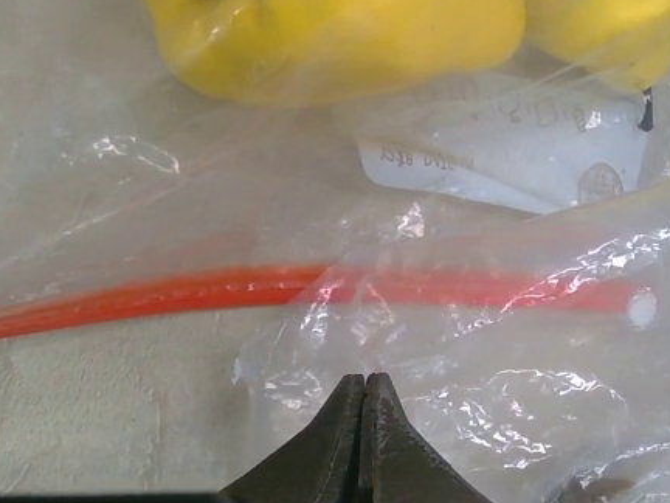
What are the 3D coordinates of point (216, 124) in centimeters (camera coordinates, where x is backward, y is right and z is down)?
(-17.3, -3.2, -3.5)

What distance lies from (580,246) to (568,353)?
45 mm

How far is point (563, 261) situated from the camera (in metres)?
0.235

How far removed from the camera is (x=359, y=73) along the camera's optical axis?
133 mm

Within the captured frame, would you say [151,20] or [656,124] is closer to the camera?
[151,20]

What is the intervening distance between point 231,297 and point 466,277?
0.280ft

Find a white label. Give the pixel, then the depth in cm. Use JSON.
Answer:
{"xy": [500, 163], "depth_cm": 21.0}

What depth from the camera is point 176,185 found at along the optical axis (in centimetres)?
17.0

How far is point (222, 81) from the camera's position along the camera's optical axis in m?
0.142

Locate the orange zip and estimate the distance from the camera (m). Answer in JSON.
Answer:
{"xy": [129, 308], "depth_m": 0.167}

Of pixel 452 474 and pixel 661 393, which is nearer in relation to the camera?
pixel 452 474

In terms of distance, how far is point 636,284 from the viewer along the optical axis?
256 millimetres

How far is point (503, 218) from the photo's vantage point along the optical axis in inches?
8.49

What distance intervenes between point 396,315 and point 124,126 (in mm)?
101

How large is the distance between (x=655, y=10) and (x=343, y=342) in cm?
13.4

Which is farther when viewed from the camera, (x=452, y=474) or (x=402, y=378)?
(x=402, y=378)

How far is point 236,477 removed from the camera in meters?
0.186

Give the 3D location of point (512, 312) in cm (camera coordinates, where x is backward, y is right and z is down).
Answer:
(-22.8, 6.9, 2.4)

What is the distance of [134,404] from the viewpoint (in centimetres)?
17.2
